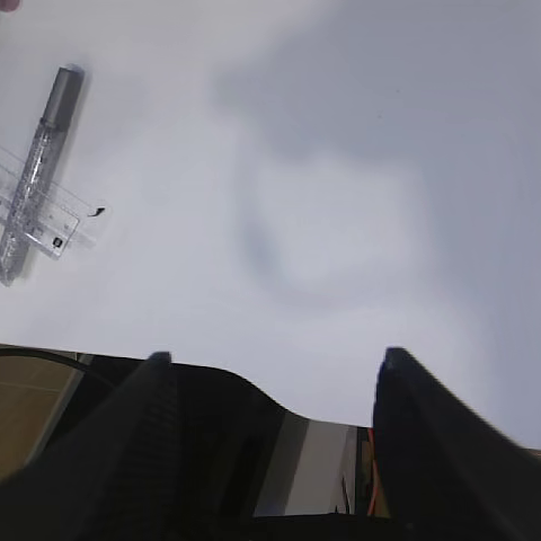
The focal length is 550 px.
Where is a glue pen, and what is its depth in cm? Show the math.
Position in the image: (52, 130)
Endpoints: (1, 282), (72, 67)
Apparent size = sqrt((72 - 1)**2 + (282 - 67)**2) = 226 px
Real size ~ 13.1 cm
Depth = focal length * real size / apparent size = 550 * 13.1 / 226 = 31.9 cm
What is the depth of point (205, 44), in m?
0.295
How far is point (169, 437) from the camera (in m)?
0.108
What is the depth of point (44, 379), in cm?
132.3
